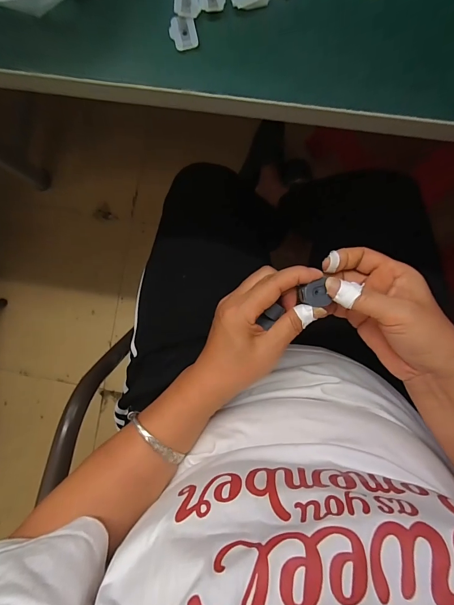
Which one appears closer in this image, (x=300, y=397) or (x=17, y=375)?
(x=300, y=397)

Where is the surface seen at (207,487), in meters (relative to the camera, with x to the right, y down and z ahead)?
(-0.013, 0.127, 0.225)

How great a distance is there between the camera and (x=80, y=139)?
106.3 cm

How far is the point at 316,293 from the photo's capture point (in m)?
0.279

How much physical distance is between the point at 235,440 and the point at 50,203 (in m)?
0.916

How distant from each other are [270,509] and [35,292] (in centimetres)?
98.3

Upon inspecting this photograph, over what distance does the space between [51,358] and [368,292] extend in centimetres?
100.6

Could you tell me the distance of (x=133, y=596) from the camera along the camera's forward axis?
18.5cm

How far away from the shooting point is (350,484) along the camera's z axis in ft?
0.735

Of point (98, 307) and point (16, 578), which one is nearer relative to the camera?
point (16, 578)

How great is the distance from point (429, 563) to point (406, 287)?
181 mm

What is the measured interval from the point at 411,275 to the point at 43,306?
100.4 cm

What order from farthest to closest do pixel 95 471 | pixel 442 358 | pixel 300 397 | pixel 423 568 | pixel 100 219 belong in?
pixel 100 219 → pixel 300 397 → pixel 95 471 → pixel 442 358 → pixel 423 568

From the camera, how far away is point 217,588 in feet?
0.503

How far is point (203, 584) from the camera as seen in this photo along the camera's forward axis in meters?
0.155

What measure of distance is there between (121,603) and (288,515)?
10.7cm

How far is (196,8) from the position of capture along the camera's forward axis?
0.710 feet

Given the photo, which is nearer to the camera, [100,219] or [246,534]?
[246,534]

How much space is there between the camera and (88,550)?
0.225m

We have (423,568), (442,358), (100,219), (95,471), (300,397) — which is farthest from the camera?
(100,219)

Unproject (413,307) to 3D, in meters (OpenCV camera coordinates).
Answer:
(0.141, 0.004, 0.247)

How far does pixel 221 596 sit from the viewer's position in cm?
15.1

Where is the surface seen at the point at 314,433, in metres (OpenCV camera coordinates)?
(0.077, 0.116, 0.288)
